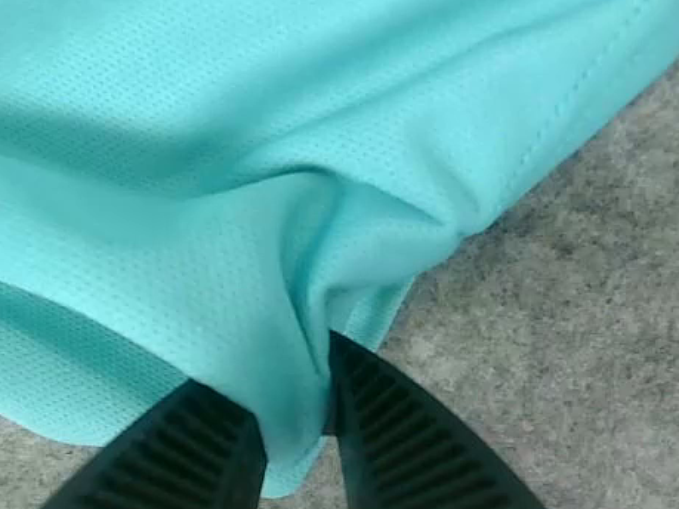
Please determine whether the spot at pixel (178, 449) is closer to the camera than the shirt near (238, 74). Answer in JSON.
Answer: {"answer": true}
